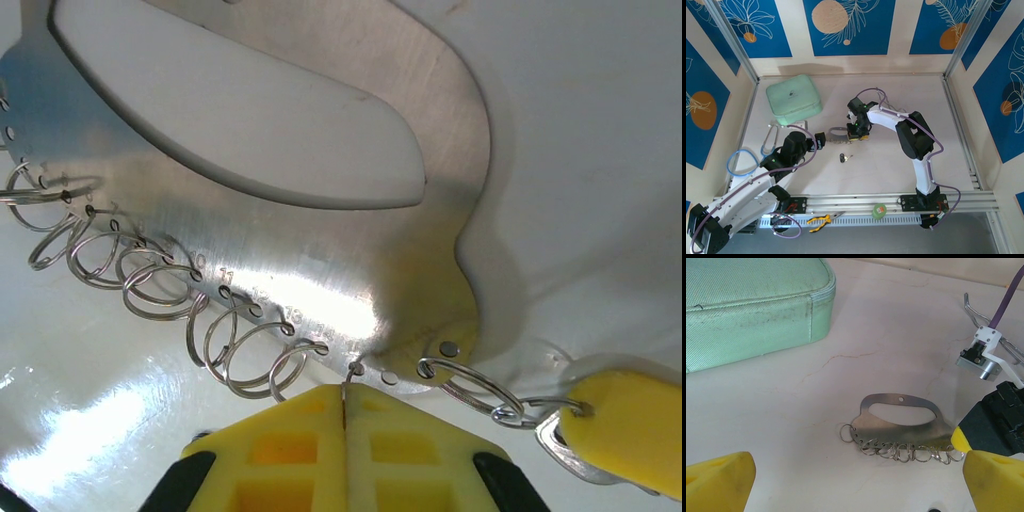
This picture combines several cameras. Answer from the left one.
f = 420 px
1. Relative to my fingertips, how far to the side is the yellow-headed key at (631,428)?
5.5 centimeters right
